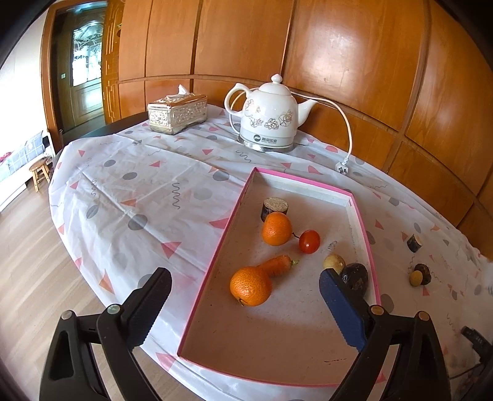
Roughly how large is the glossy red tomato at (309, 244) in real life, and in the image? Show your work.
True size: about 2.9 cm
Edge pixels: (309, 229), (309, 253)
Size in pixels = 253 - 229 = 24 px
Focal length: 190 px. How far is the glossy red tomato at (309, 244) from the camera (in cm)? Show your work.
Distance = focal length * true size / size in pixels = 190 * 2.9 / 24 = 23.0 cm
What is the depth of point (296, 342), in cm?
14.9
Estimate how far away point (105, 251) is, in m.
0.199
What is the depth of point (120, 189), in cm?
28.6
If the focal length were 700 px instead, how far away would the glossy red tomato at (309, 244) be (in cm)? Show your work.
Distance = focal length * true size / size in pixels = 700 * 2.9 / 24 = 84.6 cm
